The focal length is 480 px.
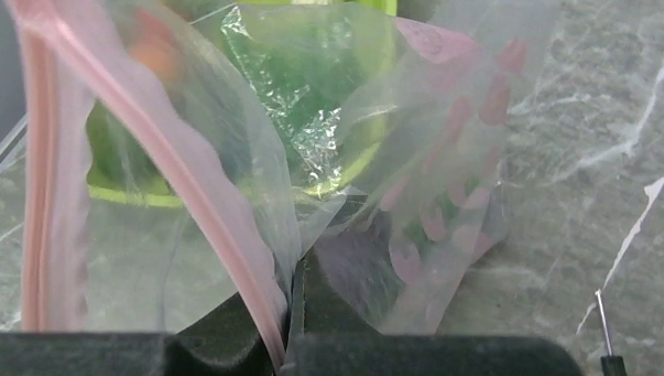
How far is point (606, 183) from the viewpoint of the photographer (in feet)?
1.24

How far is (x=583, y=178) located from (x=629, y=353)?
0.13 meters

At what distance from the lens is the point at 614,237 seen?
365mm

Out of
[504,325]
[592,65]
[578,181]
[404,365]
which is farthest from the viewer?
[592,65]

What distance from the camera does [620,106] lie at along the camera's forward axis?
0.40 metres

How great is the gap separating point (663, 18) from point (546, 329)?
0.29m

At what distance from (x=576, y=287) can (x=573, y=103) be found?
0.15m

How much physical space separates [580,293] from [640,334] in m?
0.05

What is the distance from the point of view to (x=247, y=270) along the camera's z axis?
9.1 centimetres

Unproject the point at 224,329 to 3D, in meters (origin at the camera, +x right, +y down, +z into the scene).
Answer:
(-0.019, 0.024, 0.081)

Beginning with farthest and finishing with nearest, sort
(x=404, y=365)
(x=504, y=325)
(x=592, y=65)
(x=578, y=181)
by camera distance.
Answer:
(x=592, y=65) → (x=578, y=181) → (x=504, y=325) → (x=404, y=365)

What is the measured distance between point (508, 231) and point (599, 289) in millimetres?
74

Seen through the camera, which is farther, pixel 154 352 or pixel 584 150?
pixel 584 150

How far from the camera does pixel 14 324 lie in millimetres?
407

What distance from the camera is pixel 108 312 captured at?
0.40 meters

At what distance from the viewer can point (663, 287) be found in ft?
1.15

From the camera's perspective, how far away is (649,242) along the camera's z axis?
0.36m

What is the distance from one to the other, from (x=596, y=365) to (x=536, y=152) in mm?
164

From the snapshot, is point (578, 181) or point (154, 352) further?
point (578, 181)

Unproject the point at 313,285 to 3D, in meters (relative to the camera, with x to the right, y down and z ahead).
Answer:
(-0.004, 0.022, 0.107)

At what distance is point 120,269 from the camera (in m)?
0.41

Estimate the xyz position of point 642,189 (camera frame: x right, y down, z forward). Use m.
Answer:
(0.238, 0.001, 0.373)

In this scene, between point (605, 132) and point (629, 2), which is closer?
point (605, 132)
